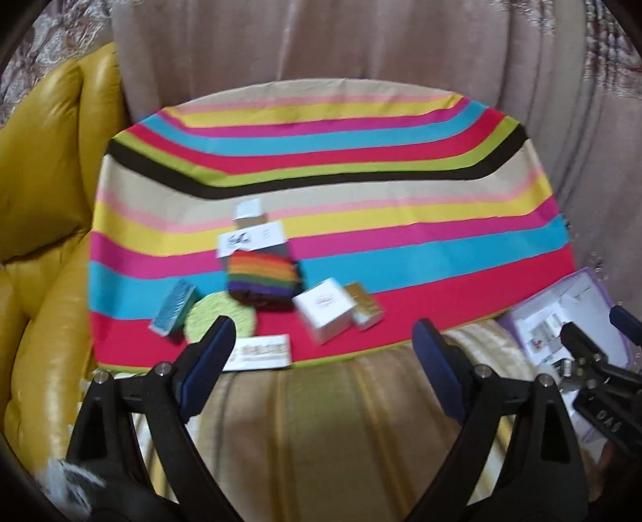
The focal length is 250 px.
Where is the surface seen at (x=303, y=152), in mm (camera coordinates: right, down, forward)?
(-47, -226, 528)

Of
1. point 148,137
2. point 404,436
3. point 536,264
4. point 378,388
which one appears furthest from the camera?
point 148,137

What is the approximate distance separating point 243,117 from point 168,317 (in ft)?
1.684

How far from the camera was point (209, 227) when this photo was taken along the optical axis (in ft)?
1.175

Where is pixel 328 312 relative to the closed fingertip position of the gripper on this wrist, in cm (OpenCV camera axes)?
(0.4, 1.8, 8.1)

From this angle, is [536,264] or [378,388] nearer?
[378,388]

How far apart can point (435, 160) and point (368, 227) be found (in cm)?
31.2

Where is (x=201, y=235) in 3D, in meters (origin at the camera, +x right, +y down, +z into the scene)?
(-0.187, -0.025, 0.344)

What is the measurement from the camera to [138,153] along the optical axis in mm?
320

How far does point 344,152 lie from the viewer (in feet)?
1.727

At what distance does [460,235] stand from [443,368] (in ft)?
1.069

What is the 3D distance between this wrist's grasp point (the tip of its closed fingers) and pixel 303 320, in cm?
12.2

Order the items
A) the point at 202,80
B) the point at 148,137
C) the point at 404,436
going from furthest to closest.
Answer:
the point at 202,80, the point at 148,137, the point at 404,436

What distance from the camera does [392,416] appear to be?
5.31 inches

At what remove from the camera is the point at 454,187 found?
0.441m

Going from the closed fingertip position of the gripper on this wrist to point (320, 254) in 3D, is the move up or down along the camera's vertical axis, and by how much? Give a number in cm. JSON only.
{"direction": "up", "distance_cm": 3.2}

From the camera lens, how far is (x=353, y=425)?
0.132m

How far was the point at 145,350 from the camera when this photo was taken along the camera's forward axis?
0.215m

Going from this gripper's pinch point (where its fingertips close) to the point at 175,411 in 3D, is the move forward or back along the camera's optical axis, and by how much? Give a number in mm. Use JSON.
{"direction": "back", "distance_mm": 81}

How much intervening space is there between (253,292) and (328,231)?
15.5 cm

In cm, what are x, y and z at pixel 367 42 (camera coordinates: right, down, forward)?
(11.2, -54.2, 46.4)

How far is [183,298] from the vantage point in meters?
0.236

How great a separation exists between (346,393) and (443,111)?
0.719 metres

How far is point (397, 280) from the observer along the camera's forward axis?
28.8 centimetres

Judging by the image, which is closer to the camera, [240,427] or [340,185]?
[240,427]

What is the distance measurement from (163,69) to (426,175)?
0.678 m

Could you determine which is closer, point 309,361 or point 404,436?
point 404,436
